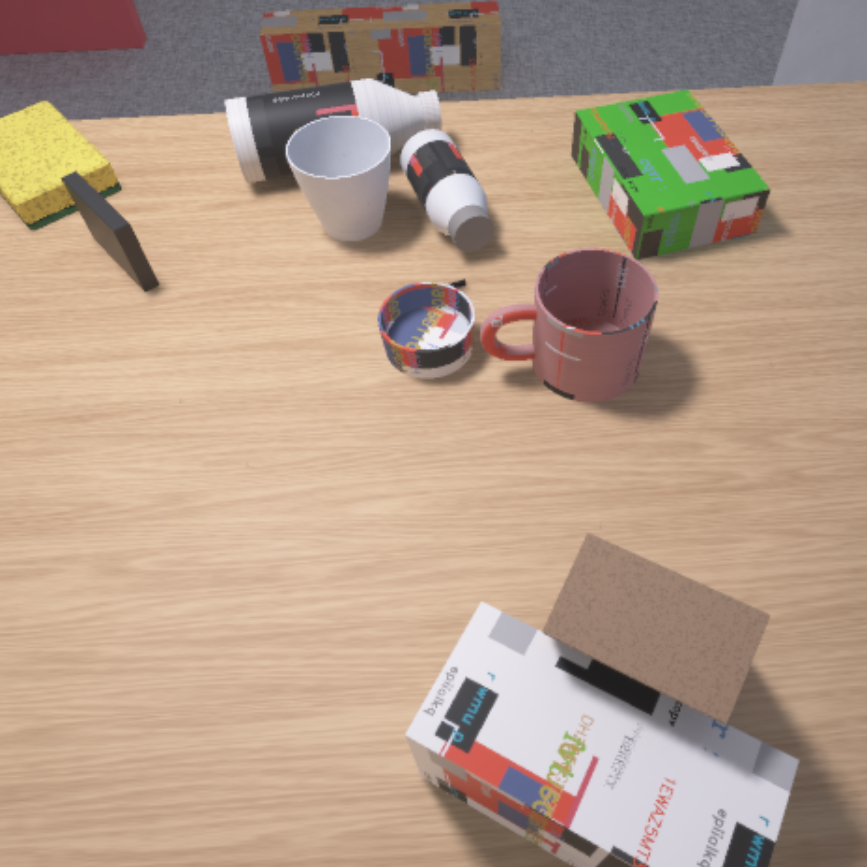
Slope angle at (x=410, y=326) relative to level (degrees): 0 deg
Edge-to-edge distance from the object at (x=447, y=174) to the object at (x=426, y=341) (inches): 2 inches
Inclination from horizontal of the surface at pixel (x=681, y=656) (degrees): 21 deg
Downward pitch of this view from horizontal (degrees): 54 deg
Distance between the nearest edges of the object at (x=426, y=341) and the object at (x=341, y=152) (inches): 3 inches
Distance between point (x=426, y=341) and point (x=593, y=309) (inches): 4 inches
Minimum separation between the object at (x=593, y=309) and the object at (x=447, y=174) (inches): 3 inches
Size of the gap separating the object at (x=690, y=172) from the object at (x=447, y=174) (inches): 4 inches
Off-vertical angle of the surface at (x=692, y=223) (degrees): 0 deg
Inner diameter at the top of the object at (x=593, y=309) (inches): 3 inches
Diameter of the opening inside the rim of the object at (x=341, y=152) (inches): 3 inches
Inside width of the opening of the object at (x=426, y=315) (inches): 2 inches
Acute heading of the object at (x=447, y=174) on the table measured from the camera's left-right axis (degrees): 70 deg
